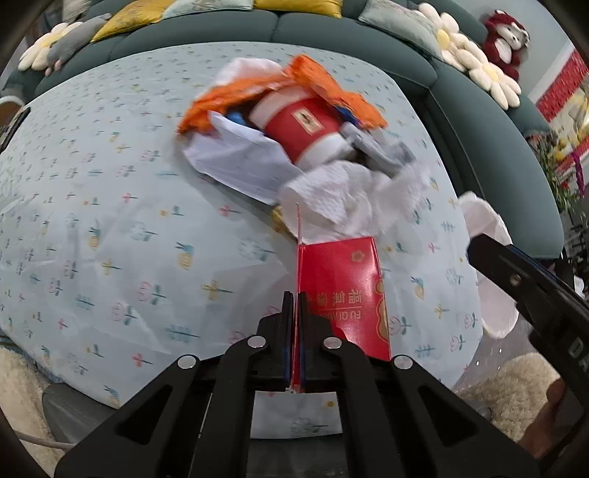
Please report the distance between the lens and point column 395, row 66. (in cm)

I'd estimate 63.5 centimeters.

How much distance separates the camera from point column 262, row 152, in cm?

The camera is 14.8 centimeters from point column 262, row 152.

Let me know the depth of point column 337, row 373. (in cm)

I'd say 6.6 centimeters.

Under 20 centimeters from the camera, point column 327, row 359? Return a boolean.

true

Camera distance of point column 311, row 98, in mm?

It's 181 millimeters away.

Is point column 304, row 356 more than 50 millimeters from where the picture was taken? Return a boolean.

true

